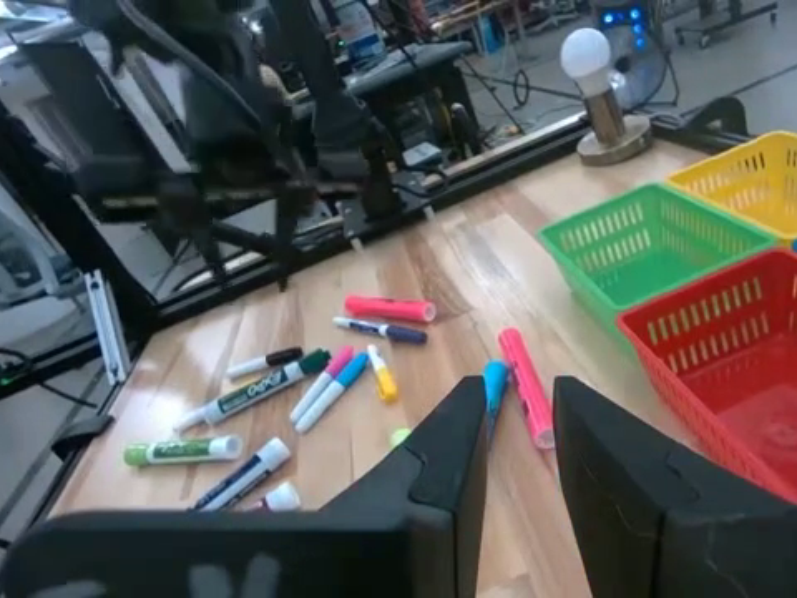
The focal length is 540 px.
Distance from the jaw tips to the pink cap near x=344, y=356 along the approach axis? About 34.5 cm.
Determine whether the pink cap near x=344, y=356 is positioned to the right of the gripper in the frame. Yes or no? No.
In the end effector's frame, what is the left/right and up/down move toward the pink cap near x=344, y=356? 12.3 cm left; 16.2 cm down.
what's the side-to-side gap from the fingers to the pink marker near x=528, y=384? 3.0 cm right.
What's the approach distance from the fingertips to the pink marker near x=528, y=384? About 22.2 cm.
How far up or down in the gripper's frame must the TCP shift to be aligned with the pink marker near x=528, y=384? 12.2 cm down.
